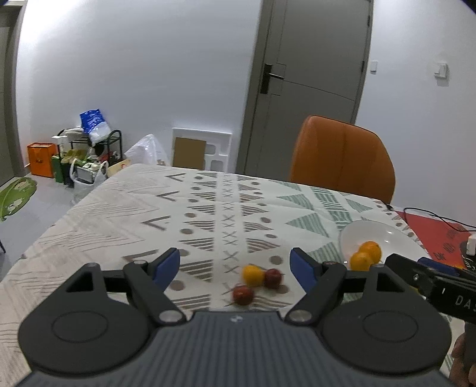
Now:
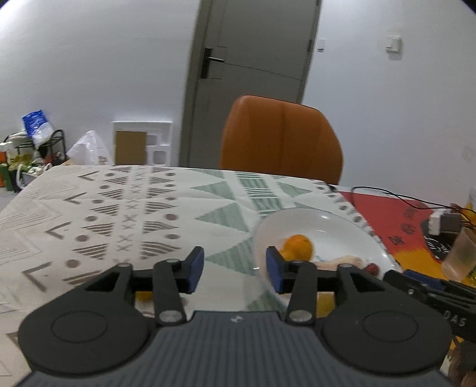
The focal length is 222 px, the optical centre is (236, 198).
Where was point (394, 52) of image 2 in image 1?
[442, 78]
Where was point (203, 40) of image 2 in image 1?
[263, 56]
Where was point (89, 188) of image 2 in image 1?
[180, 187]
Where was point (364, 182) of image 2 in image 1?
[413, 203]
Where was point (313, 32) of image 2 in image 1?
[366, 54]
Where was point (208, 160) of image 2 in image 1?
[263, 173]
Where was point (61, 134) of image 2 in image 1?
[118, 134]
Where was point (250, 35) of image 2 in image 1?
[307, 54]
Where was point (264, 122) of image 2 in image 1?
[328, 142]
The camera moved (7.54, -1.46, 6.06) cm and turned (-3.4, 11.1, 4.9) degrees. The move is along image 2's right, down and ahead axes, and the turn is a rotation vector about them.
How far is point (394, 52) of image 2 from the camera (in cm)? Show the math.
In image 1: (442, 78)
Lens distortion: too large to triangulate
Depth ≈ 67.7 cm
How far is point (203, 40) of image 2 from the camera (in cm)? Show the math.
In image 1: (263, 56)
Lens distortion: too large to triangulate
Depth ≈ 124.8 cm
